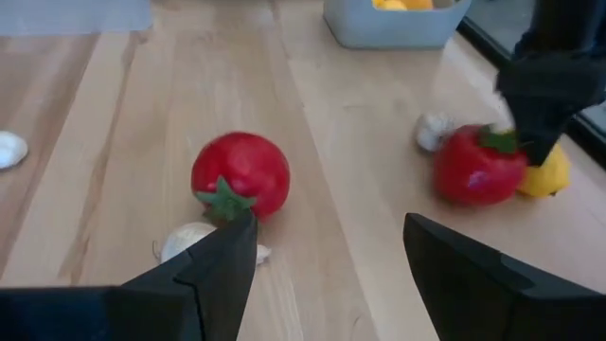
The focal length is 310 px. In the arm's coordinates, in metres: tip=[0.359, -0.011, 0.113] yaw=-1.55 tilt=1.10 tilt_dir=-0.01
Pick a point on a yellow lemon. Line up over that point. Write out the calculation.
Yellow lemon: at (545, 178)
Spot straight below the gripper: (311, 326)
Error right in the picture ≈ 0.203 m
Error up in the picture ≈ 0.115 m
Picture right, in the arm's axes = (cos(yaw), sin(yaw)) = (cos(-1.55), sin(-1.55)) = (0.021, -1.000)
Picture up, in the arm's axes = (-sin(yaw), cos(yaw)) = (1.000, 0.021)
Move = error right · picture right + error up · picture up = 0.203 · (0.021, -1.000) + 0.115 · (1.000, 0.021) = (0.119, -0.201) m
Goal = tip + move = (0.359, -0.011) + (0.119, -0.201) = (0.478, -0.212) m
Distance to move = √(0.119² + (-0.201)²) = 0.234 m
Lined up already (within 0.02 m)? 0.234 ≥ 0.02, so no
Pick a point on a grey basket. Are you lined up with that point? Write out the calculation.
Grey basket: at (366, 27)
Spot straight below the gripper: (311, 326)
Error right in the picture ≈ 0.075 m
Error up in the picture ≈ 0.358 m
Picture right, in the arm's axes = (cos(yaw), sin(yaw)) = (cos(-1.55), sin(-1.55)) = (0.021, -1.000)
Picture up, in the arm's axes = (-sin(yaw), cos(yaw)) = (1.000, 0.021)
Move = error right · picture right + error up · picture up = 0.075 · (0.021, -1.000) + 0.358 · (1.000, 0.021) = (0.360, -0.067) m
Goal = tip + move = (0.359, -0.011) + (0.360, -0.067) = (0.719, -0.078) m
Distance to move = √(0.360² + (-0.067)²) = 0.366 m
Lined up (within 0.02 m)? 0.366 ≥ 0.02, so no
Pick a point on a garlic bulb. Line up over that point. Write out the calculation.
Garlic bulb: at (13, 146)
Spot straight below the gripper: (311, 326)
Error right in the picture ≈ -0.244 m
Error up in the picture ≈ 0.122 m
Picture right, in the arm's axes = (cos(yaw), sin(yaw)) = (cos(-1.55), sin(-1.55)) = (0.021, -1.000)
Picture up, in the arm's axes = (-sin(yaw), cos(yaw)) = (1.000, 0.021)
Move = error right · picture right + error up · picture up = -0.244 · (0.021, -1.000) + 0.122 · (1.000, 0.021) = (0.117, 0.247) m
Goal = tip + move = (0.359, -0.011) + (0.117, 0.247) = (0.476, 0.236) m
Distance to move = √(0.117² + 0.247²) = 0.273 m
Lined up already (within 0.02 m)? 0.273 ≥ 0.02, so no
